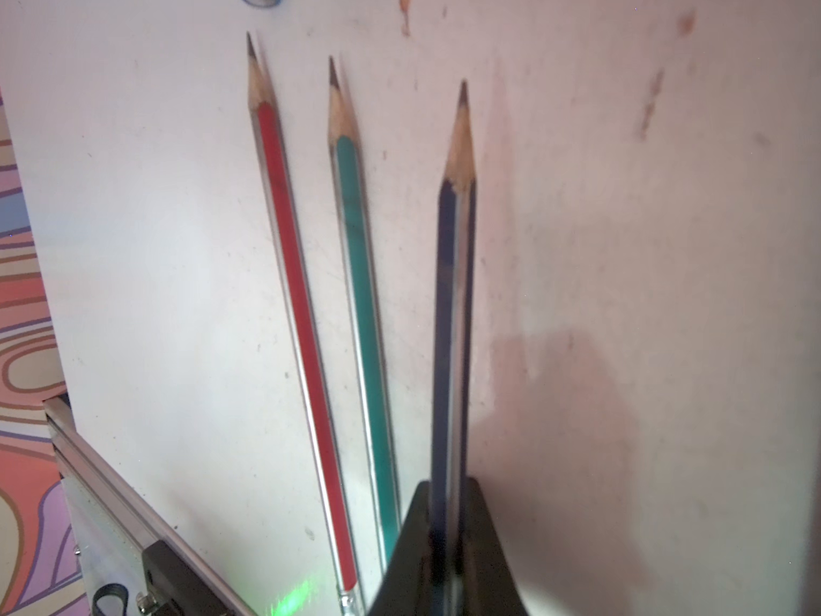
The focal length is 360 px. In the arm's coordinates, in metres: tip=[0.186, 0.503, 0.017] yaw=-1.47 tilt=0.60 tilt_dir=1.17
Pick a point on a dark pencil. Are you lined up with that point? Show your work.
Dark pencil: at (445, 532)
Spot straight below the gripper: (461, 489)
Gap right in the picture ≈ 0.009 m, after correcting for the viewing angle (in raw pixels, the point is left of the landing spot)
Gap up in the picture ≈ 0.009 m, after correcting for the viewing angle (in raw pixels, the point is below the landing spot)
Picture right, in the arm's axes = (cos(yaw), sin(yaw)) = (cos(-1.47), sin(-1.47)) = (0.101, -0.995)
Picture up, in the arm's axes = (-sin(yaw), cos(yaw)) = (0.995, 0.101)
Move = gap right · picture right + gap up · picture up = 0.009 · (0.101, -0.995) + 0.009 · (0.995, 0.101) = (0.010, -0.008) m
Goal = tip + move = (0.186, 0.503) + (0.010, -0.008) = (0.196, 0.495) m
Distance to move = √(0.010² + (-0.008)²) = 0.013 m
Lined up (within 0.02 m)? 0.013 < 0.02, so yes
